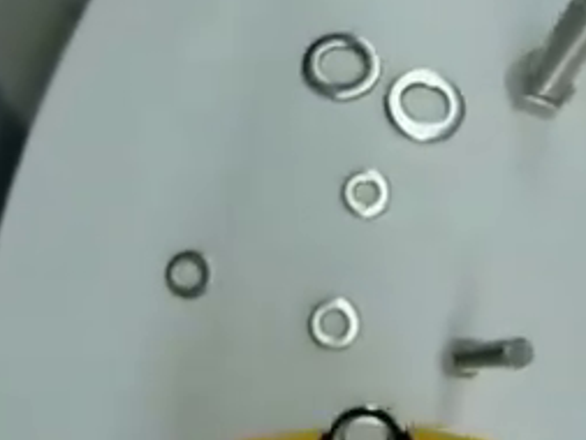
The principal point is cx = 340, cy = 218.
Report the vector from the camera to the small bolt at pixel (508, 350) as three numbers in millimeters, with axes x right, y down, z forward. (43, 36, 124)
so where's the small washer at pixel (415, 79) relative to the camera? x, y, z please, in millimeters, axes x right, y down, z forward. (31, -62, 215)
